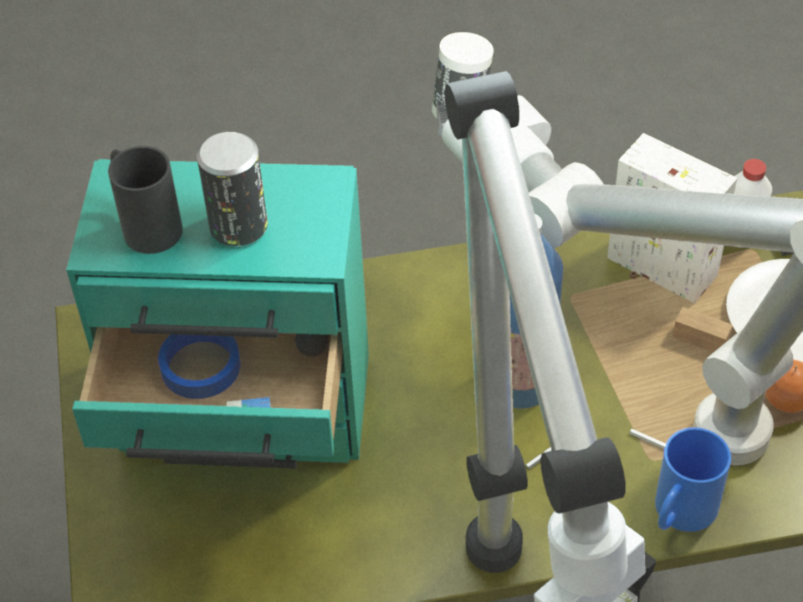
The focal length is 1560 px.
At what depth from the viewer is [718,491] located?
1860mm

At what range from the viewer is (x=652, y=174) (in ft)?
6.653

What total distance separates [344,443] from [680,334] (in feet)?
1.599

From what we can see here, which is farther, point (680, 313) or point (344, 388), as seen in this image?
point (680, 313)

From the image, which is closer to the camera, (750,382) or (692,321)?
(750,382)

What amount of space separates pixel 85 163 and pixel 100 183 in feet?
4.688

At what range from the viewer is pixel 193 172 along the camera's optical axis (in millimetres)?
1828

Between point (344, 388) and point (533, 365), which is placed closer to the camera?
point (533, 365)

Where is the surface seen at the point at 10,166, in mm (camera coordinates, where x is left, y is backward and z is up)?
(802, -3209, 275)

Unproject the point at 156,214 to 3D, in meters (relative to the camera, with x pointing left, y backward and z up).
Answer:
(0.267, -1.704, 0.094)

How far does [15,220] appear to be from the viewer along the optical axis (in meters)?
3.114

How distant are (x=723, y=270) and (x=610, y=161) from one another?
1.025 meters

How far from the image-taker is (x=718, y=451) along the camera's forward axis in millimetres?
1885

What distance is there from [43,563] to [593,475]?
5.113ft

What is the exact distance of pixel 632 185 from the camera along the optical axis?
2062 millimetres

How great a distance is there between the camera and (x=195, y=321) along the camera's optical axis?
1.774 metres

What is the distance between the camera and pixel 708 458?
1910 mm
